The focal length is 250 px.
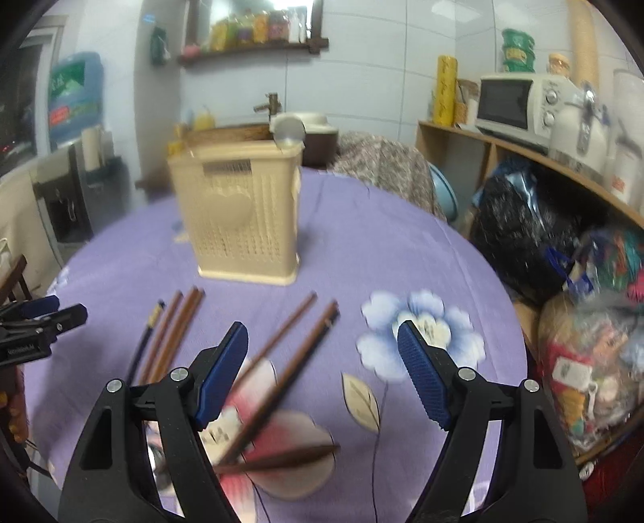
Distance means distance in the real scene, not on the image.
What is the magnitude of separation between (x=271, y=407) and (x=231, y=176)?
0.208 meters

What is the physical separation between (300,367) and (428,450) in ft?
0.433

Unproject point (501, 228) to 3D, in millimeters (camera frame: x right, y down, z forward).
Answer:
(460, -79, 511)

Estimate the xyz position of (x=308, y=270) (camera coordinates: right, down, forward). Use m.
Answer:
(-0.017, 0.014, 0.315)

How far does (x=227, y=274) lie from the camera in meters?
0.294

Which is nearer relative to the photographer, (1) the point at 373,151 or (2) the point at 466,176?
(1) the point at 373,151

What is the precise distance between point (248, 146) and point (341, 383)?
0.884 feet

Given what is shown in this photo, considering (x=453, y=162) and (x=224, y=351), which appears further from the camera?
(x=453, y=162)

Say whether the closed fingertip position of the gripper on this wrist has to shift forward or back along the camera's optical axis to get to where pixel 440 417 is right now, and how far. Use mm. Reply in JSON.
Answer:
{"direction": "back", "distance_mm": 69}

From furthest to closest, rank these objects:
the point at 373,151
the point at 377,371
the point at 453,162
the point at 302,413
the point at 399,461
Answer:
the point at 453,162, the point at 373,151, the point at 377,371, the point at 302,413, the point at 399,461

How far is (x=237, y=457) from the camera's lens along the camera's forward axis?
0.425ft

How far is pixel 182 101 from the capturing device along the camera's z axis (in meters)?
0.963

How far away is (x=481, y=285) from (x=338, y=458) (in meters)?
0.286

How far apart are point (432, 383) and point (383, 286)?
0.733 feet

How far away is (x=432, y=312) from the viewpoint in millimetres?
257

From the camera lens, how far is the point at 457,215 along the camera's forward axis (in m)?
1.024

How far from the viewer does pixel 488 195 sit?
56.1 centimetres

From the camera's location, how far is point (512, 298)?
0.536 metres

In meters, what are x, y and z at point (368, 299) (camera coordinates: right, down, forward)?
(0.052, 0.045, 0.275)

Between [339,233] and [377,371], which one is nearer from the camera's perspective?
[377,371]

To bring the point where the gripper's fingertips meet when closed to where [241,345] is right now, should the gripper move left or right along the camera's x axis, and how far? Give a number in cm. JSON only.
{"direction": "left", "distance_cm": 3.7}

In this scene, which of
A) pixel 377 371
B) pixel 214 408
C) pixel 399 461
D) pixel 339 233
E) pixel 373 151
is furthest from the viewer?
pixel 373 151

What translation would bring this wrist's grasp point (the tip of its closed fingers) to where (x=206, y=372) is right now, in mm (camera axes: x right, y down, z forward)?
(-41, 2, -58)

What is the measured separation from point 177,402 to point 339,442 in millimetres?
142

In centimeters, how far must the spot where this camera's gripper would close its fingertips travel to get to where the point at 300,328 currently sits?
11.6

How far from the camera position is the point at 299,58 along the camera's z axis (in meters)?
0.902

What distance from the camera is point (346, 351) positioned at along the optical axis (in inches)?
8.60
